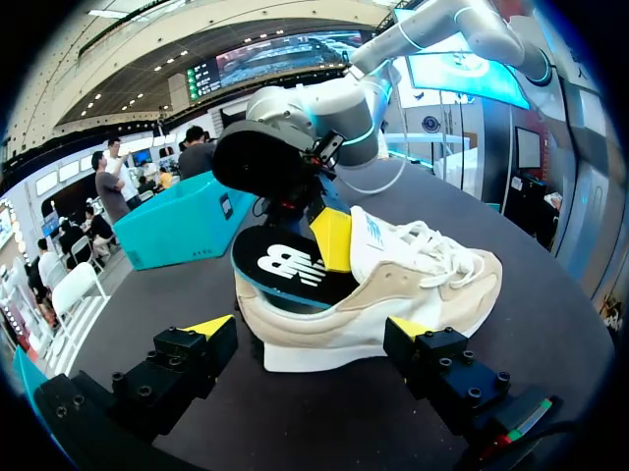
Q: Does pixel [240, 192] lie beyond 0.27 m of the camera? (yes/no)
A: yes
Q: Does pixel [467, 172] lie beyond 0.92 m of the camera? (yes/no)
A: yes
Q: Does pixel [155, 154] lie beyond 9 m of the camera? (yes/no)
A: no
